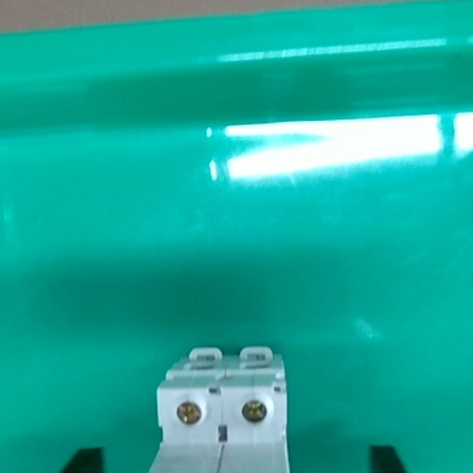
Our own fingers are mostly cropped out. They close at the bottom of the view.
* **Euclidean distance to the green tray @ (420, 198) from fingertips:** 0.11 m
